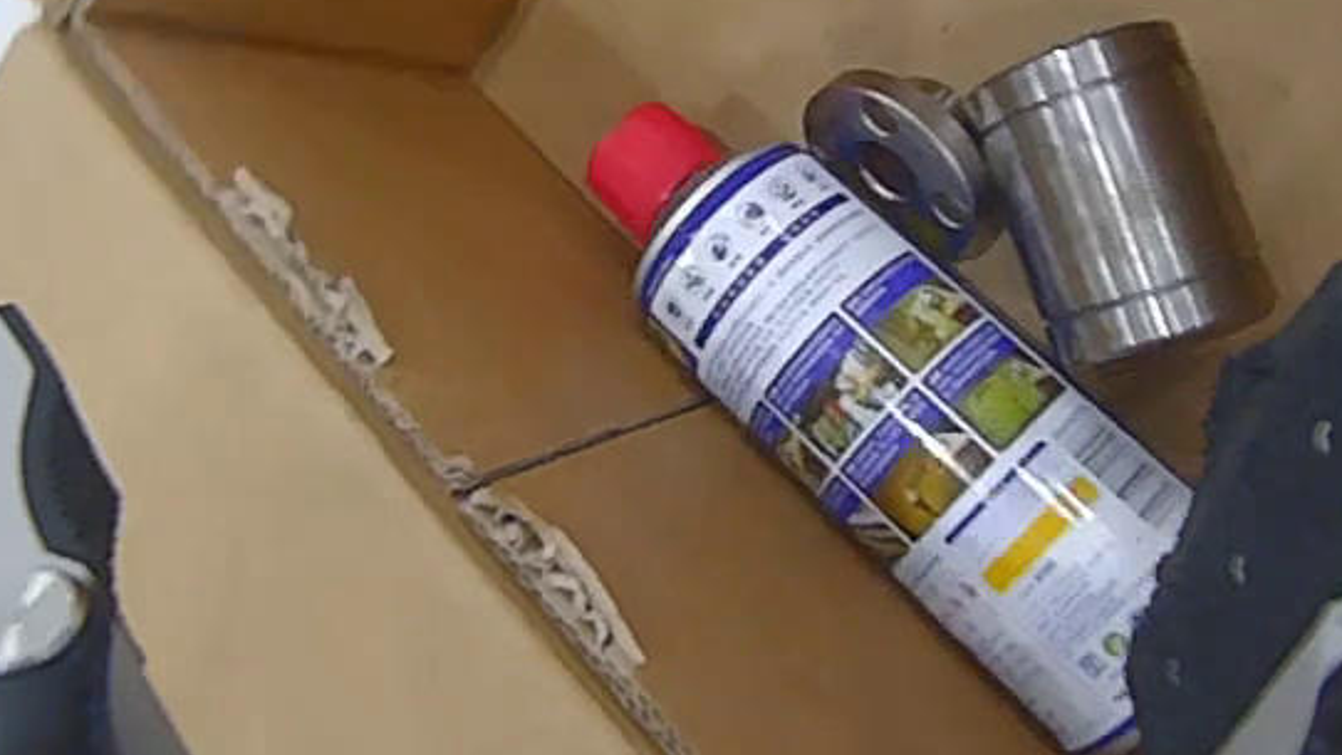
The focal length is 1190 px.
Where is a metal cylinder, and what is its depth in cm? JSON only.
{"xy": [1135, 241], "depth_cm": 26.3}
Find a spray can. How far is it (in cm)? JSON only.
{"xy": [937, 439], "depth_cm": 26.8}
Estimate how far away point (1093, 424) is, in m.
0.272
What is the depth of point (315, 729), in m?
0.228
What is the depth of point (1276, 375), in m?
0.095
